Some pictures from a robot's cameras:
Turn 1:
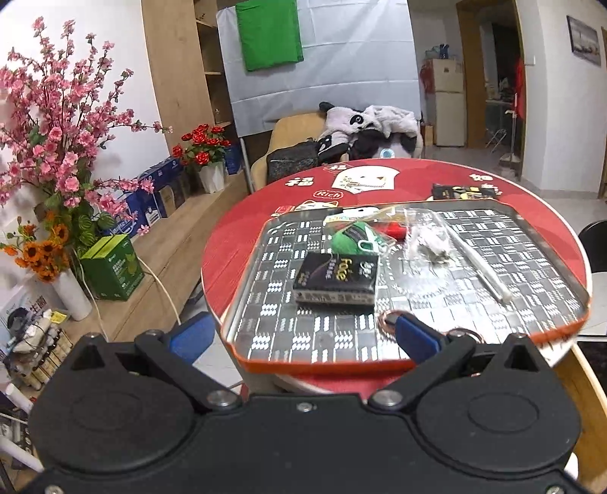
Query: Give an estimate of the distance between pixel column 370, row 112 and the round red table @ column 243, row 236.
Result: roughly 150.5 centimetres
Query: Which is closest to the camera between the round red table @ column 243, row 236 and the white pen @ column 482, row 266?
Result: the white pen
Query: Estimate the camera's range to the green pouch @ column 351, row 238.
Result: roughly 26.1 centimetres
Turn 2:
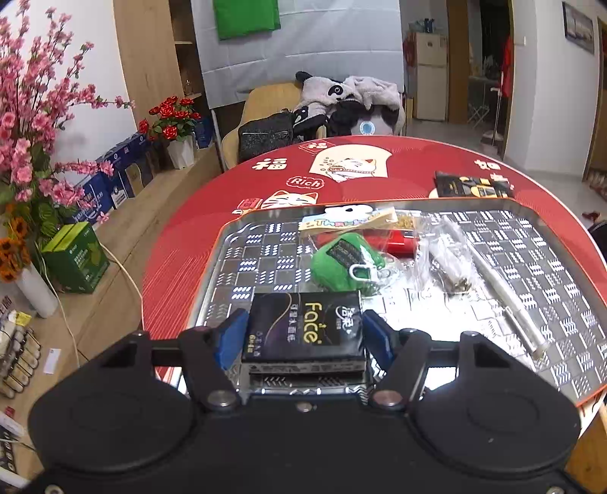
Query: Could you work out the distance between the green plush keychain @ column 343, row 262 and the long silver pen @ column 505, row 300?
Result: roughly 12.0 centimetres
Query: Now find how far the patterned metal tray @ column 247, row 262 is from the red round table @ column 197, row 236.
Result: roughly 7.1 centimetres
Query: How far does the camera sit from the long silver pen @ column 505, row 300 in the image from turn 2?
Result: roughly 15.9 centimetres
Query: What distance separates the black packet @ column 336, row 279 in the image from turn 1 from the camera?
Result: roughly 21.5 centimetres
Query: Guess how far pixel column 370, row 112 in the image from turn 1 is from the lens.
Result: roughly 153.1 centimetres
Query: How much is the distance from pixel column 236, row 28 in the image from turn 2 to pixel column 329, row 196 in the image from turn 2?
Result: roughly 165.8 centimetres
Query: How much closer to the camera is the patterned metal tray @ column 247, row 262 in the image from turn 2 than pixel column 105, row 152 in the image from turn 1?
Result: 91.9 centimetres
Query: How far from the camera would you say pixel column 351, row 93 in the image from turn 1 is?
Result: roughly 160.9 centimetres
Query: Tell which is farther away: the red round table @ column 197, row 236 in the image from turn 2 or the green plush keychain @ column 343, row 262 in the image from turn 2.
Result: the red round table
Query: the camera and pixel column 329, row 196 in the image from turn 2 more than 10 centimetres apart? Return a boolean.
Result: true
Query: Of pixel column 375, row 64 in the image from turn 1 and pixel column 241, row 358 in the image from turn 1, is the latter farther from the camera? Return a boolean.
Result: false
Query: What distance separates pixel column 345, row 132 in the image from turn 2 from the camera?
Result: roughly 144.3 centimetres
